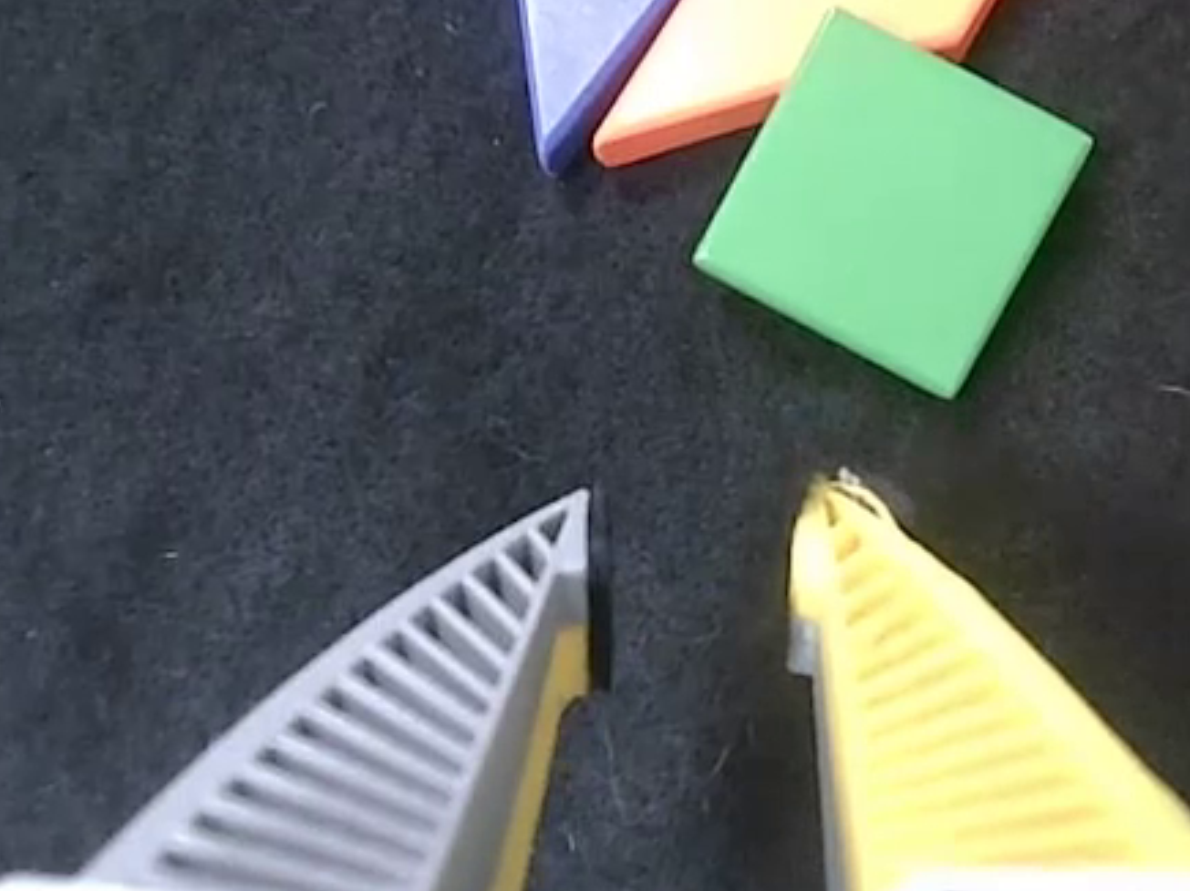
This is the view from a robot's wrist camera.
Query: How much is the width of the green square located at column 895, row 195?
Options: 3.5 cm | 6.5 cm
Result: 3.5 cm
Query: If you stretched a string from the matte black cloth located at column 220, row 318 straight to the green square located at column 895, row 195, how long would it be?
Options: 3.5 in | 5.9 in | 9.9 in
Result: 3.5 in
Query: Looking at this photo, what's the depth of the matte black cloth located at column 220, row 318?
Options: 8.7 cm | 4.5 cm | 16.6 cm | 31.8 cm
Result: 16.6 cm
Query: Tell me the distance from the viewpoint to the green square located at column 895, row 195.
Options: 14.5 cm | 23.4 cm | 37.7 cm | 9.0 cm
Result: 14.5 cm
